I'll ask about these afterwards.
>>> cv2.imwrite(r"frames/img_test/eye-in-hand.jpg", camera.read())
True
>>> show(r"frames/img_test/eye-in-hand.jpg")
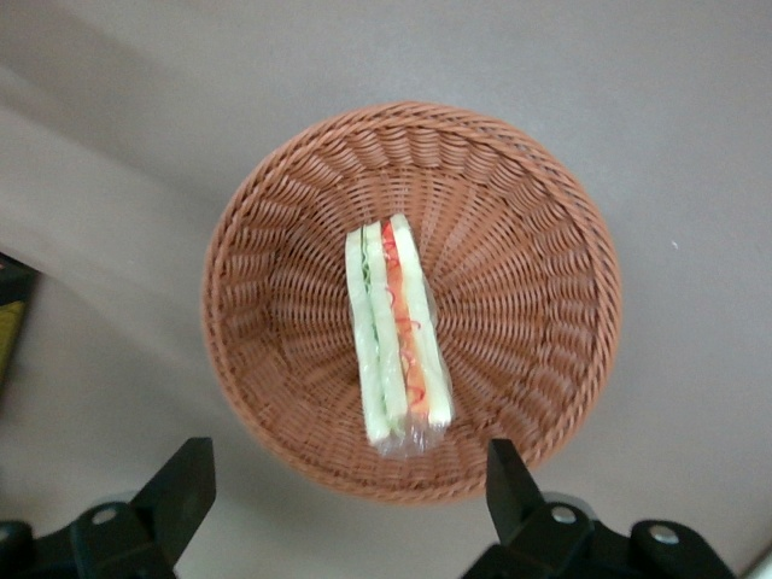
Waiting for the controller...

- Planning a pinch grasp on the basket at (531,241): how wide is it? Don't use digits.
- Eleven inches.
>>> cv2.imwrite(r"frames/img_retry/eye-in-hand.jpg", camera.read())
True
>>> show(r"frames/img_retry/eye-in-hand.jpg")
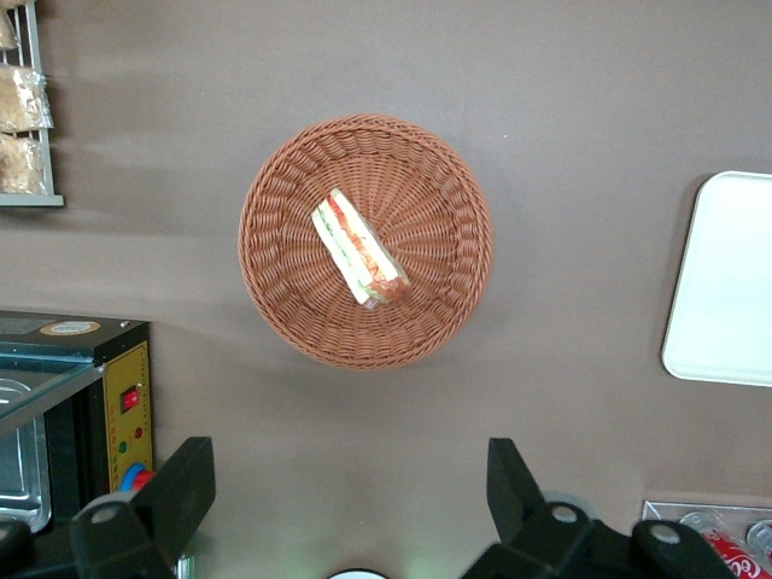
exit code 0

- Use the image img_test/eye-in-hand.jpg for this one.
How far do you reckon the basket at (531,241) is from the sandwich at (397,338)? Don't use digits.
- Six inches.
